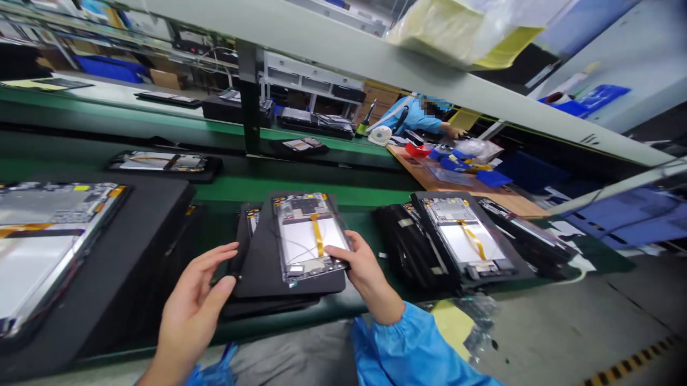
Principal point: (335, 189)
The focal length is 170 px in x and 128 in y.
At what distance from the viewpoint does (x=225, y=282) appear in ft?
0.57

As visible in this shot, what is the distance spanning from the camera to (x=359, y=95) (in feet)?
8.47

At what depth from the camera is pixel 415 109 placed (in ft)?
4.23

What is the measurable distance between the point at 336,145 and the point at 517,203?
3.362 feet

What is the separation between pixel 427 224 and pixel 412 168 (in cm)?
63.3

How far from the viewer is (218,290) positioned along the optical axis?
17.1 cm

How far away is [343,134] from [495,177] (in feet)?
3.17

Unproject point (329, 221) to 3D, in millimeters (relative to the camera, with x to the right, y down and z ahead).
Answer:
(-12, 84, 327)

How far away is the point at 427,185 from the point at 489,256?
1.698 feet

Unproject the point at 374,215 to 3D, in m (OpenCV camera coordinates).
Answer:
(0.126, 0.111, 0.537)

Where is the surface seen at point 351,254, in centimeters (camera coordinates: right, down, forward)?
(2.6, 14.1, 27.2)

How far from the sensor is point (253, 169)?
0.62 m

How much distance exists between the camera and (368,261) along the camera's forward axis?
0.26 metres

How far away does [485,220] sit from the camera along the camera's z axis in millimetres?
380

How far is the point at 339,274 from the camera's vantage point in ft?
0.88

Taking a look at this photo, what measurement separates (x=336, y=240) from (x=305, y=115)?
3.472ft

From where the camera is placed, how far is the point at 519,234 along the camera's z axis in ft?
1.29
